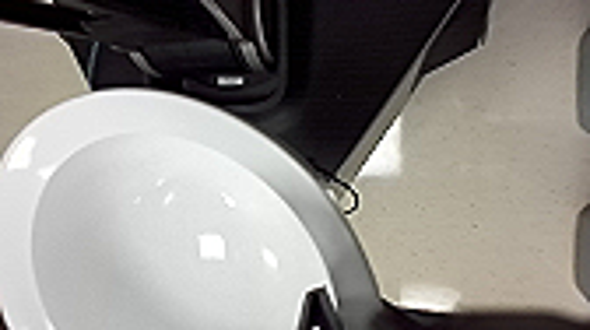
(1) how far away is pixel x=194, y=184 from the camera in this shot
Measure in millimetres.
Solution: 169 mm.
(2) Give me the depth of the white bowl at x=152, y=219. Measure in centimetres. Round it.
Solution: 18 cm.
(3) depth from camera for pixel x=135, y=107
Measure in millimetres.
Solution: 149 mm.
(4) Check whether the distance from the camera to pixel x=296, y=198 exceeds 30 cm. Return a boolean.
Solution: False
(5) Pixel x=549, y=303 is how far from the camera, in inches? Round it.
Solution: 26 in.
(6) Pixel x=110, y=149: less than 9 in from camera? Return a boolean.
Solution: True
